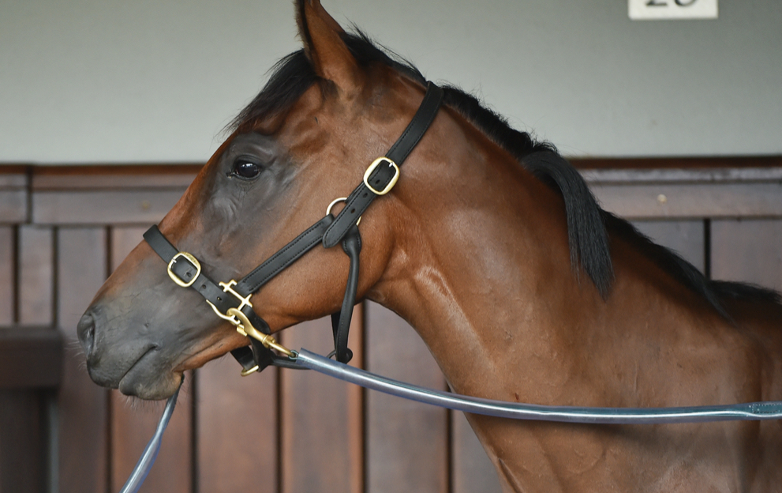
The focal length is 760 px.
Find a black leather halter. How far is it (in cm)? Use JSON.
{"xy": [290, 253], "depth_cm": 106.0}
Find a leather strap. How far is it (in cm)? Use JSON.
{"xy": [386, 171], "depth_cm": 105.5}
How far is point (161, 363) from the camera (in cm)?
107.3
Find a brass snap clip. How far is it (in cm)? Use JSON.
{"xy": [257, 333], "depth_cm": 106.2}
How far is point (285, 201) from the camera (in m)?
1.068
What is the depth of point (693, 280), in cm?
117.6
